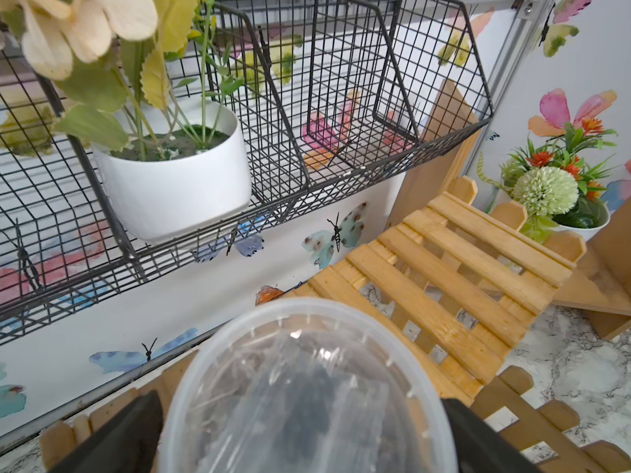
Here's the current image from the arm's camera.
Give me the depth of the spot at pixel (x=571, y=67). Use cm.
53.5
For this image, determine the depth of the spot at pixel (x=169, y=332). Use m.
0.412
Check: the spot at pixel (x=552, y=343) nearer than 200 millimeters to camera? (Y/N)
N.
